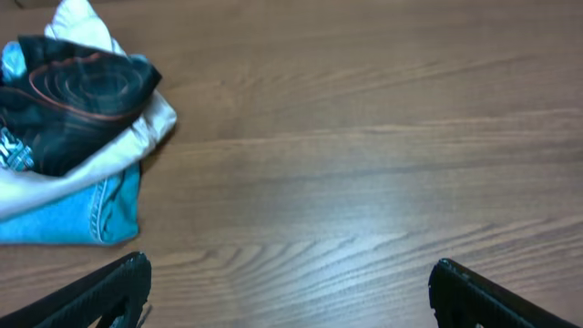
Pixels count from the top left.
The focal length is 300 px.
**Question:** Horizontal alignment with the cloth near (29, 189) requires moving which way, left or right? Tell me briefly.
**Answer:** Left.

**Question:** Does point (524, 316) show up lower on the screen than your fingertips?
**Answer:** Yes.

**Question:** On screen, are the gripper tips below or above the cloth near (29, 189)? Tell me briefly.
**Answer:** In the image, the gripper tips are below the cloth near (29, 189).

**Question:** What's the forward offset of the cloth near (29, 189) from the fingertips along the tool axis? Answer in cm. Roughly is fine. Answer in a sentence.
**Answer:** That'd be 22 cm.

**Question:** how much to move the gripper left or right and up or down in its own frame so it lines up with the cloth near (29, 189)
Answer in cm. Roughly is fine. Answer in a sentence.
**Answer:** It's 30 cm to the left and 10 cm down in the gripper's frame.

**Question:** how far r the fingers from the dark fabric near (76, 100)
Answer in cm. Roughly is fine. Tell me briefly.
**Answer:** My estimate: 35 cm.

